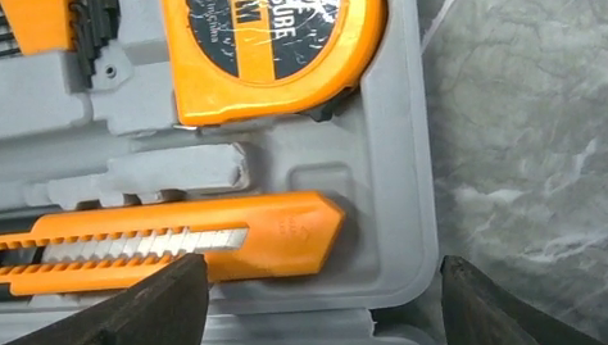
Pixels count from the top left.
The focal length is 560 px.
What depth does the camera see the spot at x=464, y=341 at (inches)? 4.5 in
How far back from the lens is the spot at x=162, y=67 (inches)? 6.4 in
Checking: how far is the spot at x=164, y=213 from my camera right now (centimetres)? 15.9 cm
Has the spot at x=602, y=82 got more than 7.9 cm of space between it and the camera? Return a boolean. true
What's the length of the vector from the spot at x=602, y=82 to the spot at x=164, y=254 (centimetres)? 12.8 cm
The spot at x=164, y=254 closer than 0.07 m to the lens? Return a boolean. false
